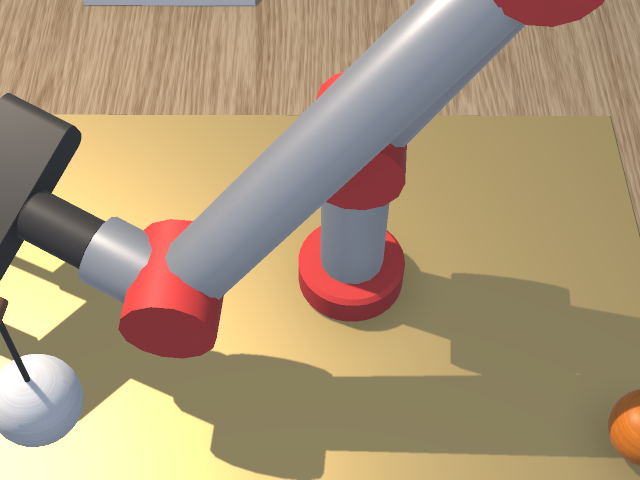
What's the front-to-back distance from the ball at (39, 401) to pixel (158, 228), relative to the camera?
about 18 cm
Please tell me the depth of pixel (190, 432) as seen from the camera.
about 83 cm
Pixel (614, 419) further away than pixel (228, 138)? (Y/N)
N
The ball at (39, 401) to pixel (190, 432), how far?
about 27 cm
